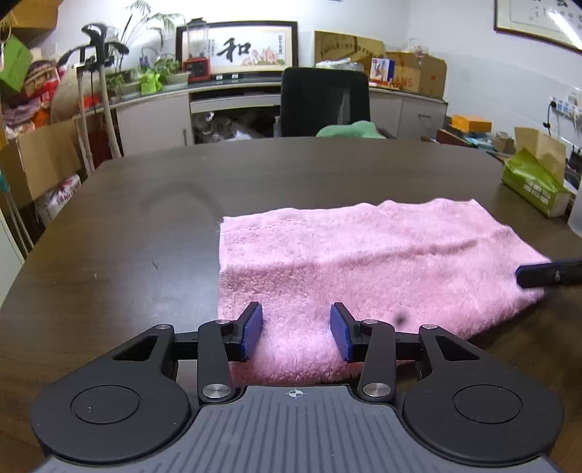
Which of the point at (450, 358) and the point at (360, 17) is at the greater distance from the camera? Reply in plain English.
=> Looks like the point at (360, 17).
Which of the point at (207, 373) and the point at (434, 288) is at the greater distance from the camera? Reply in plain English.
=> Looks like the point at (434, 288).
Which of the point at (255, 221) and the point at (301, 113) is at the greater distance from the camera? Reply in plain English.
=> Looks like the point at (301, 113).
